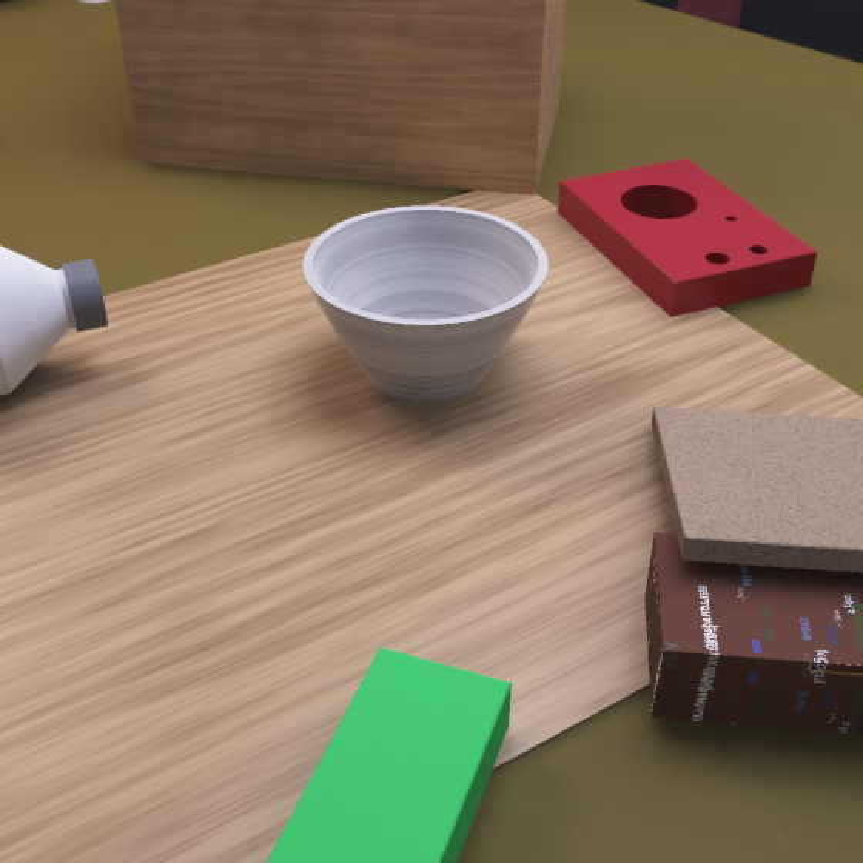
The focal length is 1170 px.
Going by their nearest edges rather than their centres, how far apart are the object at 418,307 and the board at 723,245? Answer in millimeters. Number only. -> 81
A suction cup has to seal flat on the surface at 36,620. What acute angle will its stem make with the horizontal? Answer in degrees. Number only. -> 90
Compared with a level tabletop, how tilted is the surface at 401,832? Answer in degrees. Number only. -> 0
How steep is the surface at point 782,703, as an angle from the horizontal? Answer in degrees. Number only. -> 90
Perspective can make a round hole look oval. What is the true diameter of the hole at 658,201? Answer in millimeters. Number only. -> 40
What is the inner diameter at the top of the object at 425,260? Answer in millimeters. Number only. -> 95
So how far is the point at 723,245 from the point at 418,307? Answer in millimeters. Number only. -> 159
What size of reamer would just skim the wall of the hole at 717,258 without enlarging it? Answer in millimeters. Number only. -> 12
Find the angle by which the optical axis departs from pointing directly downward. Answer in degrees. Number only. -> 53
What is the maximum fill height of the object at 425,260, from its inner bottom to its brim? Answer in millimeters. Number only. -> 52
